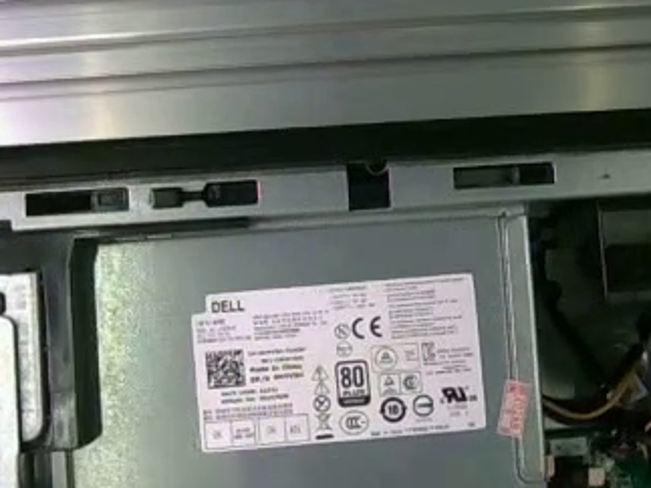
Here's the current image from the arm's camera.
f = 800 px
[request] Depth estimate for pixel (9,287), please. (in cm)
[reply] 20.2cm
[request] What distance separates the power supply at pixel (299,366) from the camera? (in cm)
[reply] 21.6cm
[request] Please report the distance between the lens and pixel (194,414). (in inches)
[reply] 8.4in
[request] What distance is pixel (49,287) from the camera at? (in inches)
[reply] 8.1in
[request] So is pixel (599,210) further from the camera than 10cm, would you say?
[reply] Yep
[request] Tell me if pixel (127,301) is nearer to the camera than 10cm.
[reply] Nope
